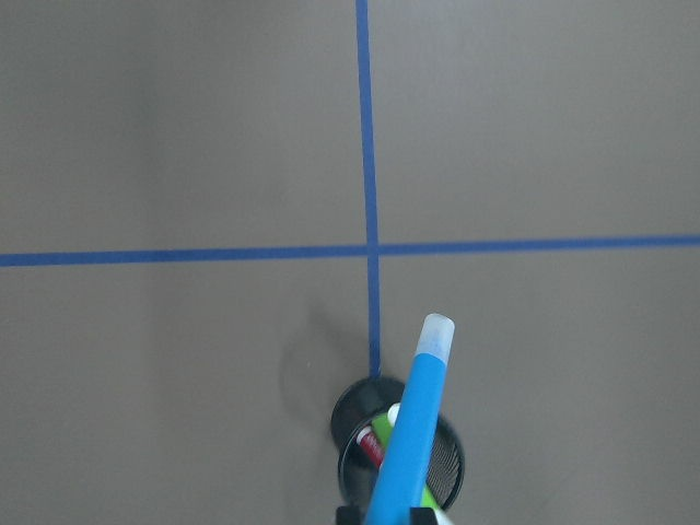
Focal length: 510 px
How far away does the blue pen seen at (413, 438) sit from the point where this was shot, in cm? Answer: 18.3
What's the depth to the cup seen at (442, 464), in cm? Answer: 37.8
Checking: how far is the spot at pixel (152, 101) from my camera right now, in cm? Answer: 42.4
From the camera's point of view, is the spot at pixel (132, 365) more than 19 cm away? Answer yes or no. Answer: yes
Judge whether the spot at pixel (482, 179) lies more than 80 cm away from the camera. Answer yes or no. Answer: no
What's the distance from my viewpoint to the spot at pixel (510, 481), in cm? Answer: 46.4
